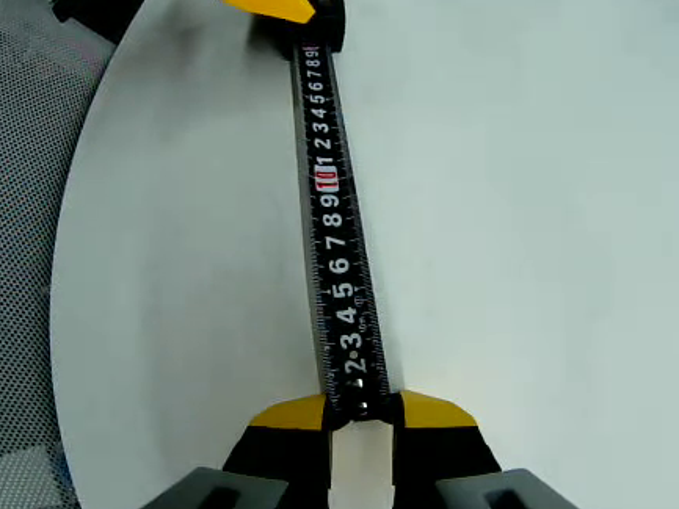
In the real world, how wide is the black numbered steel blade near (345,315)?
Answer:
21 mm
